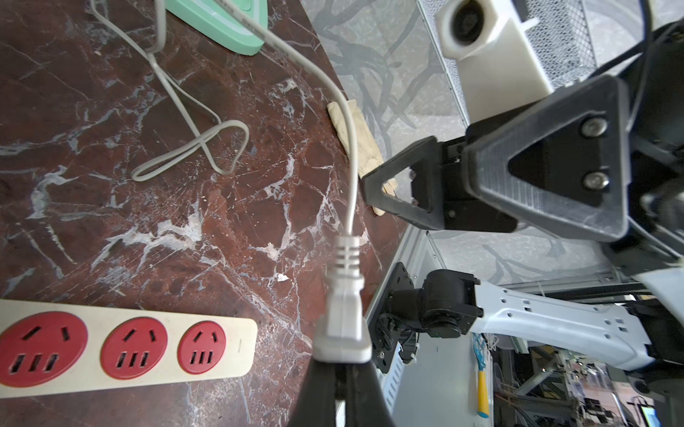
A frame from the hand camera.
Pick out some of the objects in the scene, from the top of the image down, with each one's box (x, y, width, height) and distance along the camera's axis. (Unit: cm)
1. mint green plastic object: [166, 0, 102, 56]; 30.2 cm
2. beige cloth: [327, 100, 70, 116]; 54.7 cm
3. white power strip: [0, 300, 257, 98]; 14.9 cm

